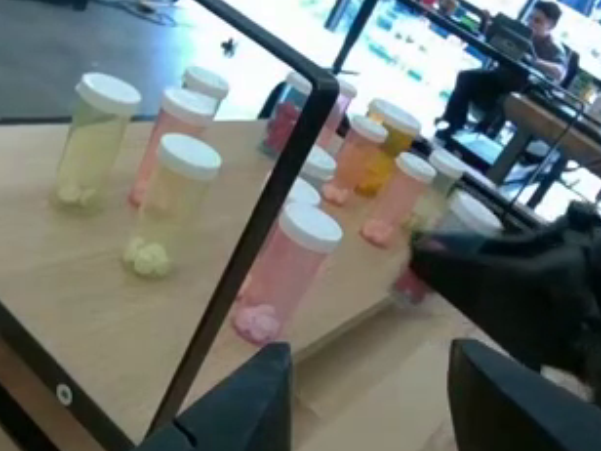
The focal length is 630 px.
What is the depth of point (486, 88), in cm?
315.9
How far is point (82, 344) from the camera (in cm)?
23.7
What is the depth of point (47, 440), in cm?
25.1
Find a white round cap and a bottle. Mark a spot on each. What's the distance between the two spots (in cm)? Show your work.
White round cap: at (309, 225), depth: about 26.5 cm
Bottle: at (108, 100), depth: about 28.1 cm
Gap across the image: about 10.6 cm
Depth gap = 28.1 - 26.5 = 1.6 cm
Straight-line distance = sqrt(gap across the image^2 + depth gap^2) = sqrt(10.6^2 + 1.6^2) = 10.7 cm
